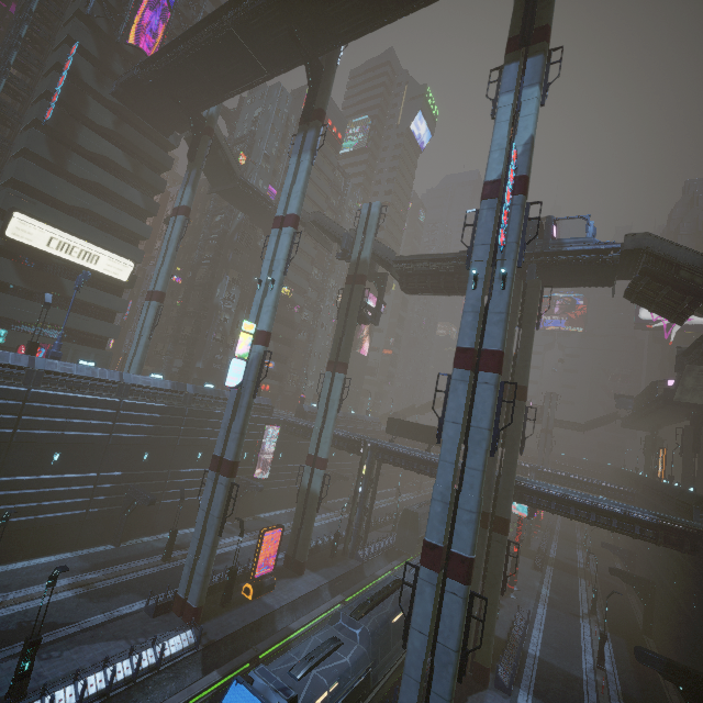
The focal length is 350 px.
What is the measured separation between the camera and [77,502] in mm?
27109

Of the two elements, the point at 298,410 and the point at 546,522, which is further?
the point at 546,522

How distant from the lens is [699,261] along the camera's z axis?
22.7 metres

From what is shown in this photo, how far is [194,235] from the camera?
56.0 meters

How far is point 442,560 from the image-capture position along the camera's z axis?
15445mm

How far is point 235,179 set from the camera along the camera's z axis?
4206 cm

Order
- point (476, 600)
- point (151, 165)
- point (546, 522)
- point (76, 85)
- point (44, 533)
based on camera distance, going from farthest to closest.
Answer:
point (546, 522) > point (151, 165) > point (76, 85) > point (44, 533) > point (476, 600)

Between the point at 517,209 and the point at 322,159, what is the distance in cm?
5382

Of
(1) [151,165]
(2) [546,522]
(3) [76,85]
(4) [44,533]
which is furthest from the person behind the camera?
(2) [546,522]

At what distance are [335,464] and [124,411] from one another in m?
34.1

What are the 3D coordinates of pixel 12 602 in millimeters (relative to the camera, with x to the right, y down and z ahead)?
(-20019, 14828, 20766)

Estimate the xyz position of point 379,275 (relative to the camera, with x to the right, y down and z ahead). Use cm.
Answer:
(331, -902, 4153)

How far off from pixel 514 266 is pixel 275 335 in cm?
4427

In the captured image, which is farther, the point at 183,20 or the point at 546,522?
the point at 546,522

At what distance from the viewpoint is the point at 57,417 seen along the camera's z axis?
25.8m

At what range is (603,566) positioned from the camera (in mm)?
52156

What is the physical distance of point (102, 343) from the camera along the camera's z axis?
1533 inches

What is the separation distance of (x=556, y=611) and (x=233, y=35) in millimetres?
58277

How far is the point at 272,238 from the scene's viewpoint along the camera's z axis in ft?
86.9

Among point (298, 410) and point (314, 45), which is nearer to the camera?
point (314, 45)

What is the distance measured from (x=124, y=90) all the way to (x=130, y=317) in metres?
35.8

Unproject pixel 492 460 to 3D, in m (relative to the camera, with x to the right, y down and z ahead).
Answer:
(9.93, 7.69, 24.73)

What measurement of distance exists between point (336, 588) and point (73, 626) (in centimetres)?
1924
